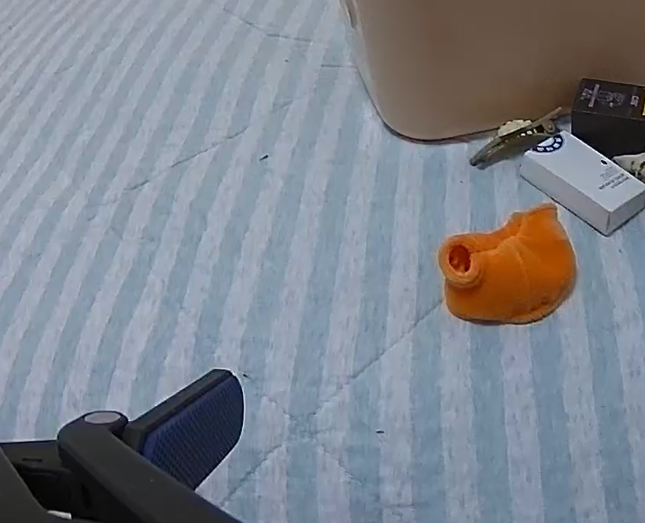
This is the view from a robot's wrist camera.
1. the bed at pixel <65, 192> further than 10 inches from cam
[a] No
[b] Yes
b
2. Using depth, how far is the bed at pixel <65, 192> from the white carton at pixel <582, 184>?
[a] 11.4 inches
[b] 6.2 inches
[c] 20.9 inches
a
3. Looking at this photo, what's the depth of the beige bin at pixel <567, 17>?
[a] 11.5 inches
[b] 6.8 inches
a
4. Please give distance of the spot at pixel <367, 295> from the beige bin at pixel <567, 17>.
[a] 11.3 inches
[b] 6.6 inches
b
5. Of the white carton at pixel <582, 184> and the spot at pixel <230, 460>, which is a longer way from the camera?
[a] the white carton at pixel <582, 184>
[b] the spot at pixel <230, 460>
a
6. How far is the spot at pixel <372, 439> from me, looking through this camera?
[a] 1.9 inches
[b] 9.6 inches
[c] 3.3 inches
[d] 5.6 inches
b
